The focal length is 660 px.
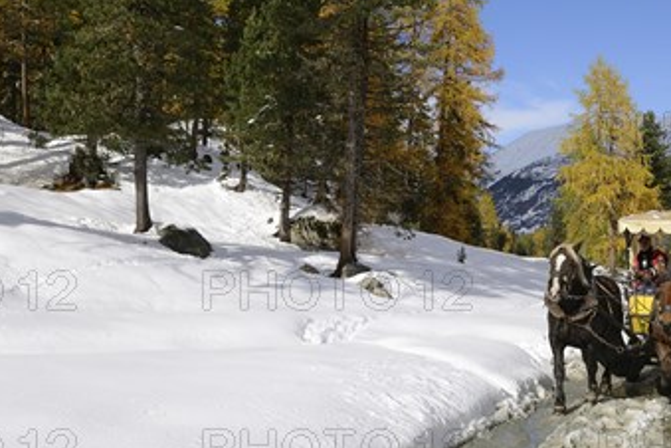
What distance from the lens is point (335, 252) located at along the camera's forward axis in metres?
23.8

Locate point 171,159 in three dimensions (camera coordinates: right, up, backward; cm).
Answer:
(-620, 250, -2587)

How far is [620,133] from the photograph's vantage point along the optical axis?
30.3m

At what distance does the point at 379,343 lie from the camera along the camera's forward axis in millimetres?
13360

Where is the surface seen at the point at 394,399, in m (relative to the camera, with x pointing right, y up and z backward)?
(0.84, -2.40, -9.22)

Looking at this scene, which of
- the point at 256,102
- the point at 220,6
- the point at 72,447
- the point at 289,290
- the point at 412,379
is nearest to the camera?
the point at 72,447

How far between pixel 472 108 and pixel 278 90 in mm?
10193

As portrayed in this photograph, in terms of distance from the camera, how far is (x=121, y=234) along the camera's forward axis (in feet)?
62.2

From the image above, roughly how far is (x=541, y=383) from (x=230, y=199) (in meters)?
17.7

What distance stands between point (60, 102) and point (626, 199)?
24.5m

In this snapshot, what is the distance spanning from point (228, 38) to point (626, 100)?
63.7 feet

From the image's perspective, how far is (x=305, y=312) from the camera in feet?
51.1

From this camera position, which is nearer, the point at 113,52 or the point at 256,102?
the point at 113,52

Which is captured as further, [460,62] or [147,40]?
[460,62]

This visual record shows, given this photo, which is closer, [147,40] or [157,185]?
[147,40]

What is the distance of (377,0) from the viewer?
1891 cm

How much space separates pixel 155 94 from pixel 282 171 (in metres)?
5.19

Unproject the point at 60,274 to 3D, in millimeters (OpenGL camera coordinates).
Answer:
(-5763, -1034, -14688)

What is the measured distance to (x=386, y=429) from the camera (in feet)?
27.0

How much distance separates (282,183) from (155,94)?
5.90 metres

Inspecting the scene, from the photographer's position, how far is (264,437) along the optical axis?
289 inches

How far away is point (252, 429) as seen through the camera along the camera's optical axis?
749 cm

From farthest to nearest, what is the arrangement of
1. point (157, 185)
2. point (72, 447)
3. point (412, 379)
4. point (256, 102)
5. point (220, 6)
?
point (220, 6) > point (157, 185) > point (256, 102) > point (412, 379) > point (72, 447)
